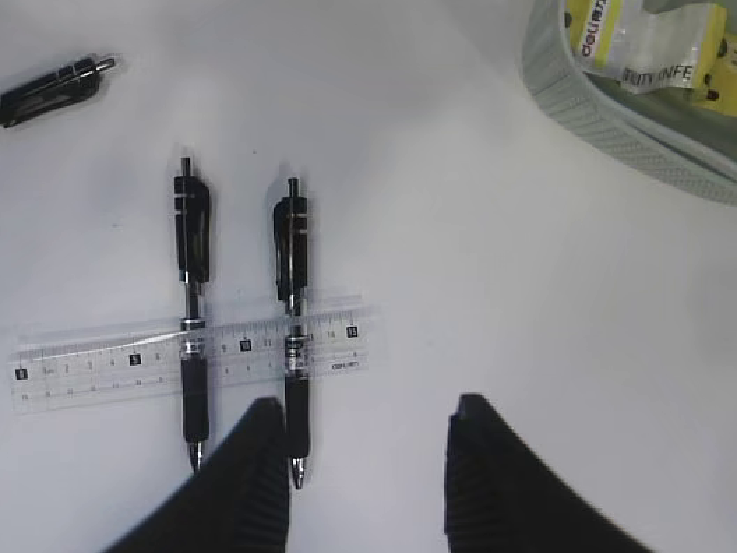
**Question:** how far between pixel (21, 376) and pixel (309, 464)
Answer in centimetres. Leave out the unit.
**Answer:** 13.9

**Question:** Pixel (478, 451) or pixel (240, 136), farther from camera?
**Answer:** pixel (240, 136)

**Question:** Estimate how far from the lens pixel (392, 451) is. Answer in centimetres. Leave out the unit.
**Answer:** 33.7

**Question:** If I'm looking through this camera, how far away is pixel (21, 376)? Answer in centimetres. Leave out the unit.
**Answer:** 31.6

**Question:** Would pixel (293, 532) be more than 40 centimeters from the camera in this shot?
**Answer:** no

**Question:** So how far away from us is pixel (309, 464) in this picture? Answer in centimetres. Leave out the unit.
**Answer:** 33.4

**Question:** Give me the depth of pixel (342, 118). Answer in centimetres. Leave out the unit.
**Answer:** 32.7

